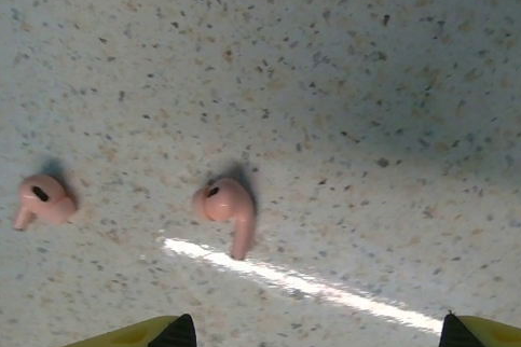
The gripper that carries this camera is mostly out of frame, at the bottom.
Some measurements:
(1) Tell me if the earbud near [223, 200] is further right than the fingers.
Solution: No.
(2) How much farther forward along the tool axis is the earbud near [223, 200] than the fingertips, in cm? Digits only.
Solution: 6
